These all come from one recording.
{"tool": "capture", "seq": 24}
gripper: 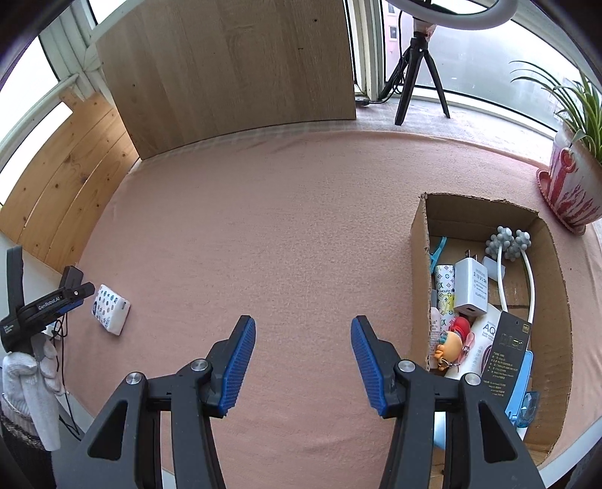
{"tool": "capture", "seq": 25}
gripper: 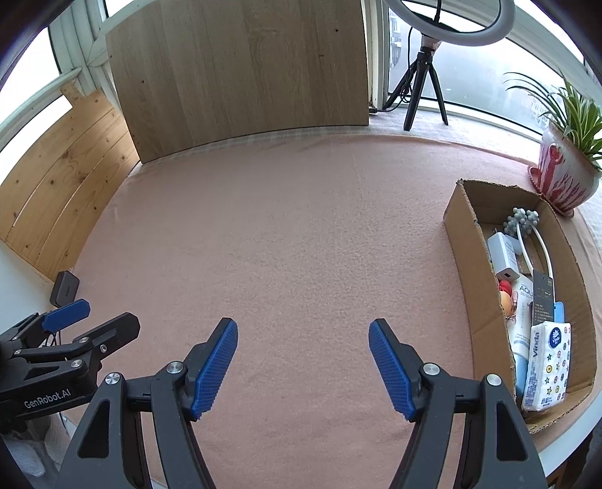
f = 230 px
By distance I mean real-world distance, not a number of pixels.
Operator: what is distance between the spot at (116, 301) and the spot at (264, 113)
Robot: Roughly 41.9 centimeters in a straight line.
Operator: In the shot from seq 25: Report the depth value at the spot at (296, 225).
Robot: Around 27.1 centimeters.
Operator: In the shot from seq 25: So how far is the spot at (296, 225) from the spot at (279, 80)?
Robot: It's about 30.5 centimeters.
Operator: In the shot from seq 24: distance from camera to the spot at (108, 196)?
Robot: The camera is 42.2 centimeters from the spot at (108, 196).
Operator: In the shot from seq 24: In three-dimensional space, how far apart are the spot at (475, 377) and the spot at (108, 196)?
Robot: They're about 69.6 centimeters apart.
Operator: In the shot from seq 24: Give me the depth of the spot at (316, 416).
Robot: The spot at (316, 416) sits about 17.4 centimeters away.
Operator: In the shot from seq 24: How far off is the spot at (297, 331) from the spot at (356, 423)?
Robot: It comes to 10.5 centimeters.
